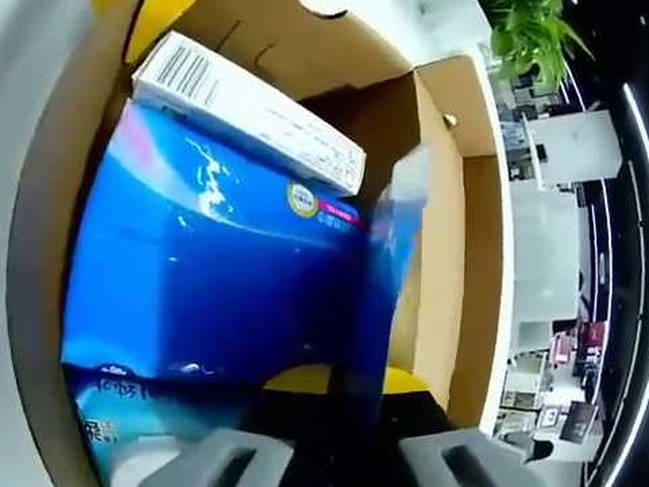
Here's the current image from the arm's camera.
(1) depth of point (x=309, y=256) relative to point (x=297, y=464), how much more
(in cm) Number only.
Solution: 7.8
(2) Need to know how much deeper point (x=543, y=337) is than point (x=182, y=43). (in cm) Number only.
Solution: 161.3
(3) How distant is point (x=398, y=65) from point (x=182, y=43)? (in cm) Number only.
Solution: 12.7
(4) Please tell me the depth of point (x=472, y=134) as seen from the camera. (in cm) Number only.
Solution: 22.2
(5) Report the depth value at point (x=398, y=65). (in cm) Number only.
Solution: 14.9
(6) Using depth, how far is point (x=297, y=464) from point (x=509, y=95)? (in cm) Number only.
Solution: 557.8
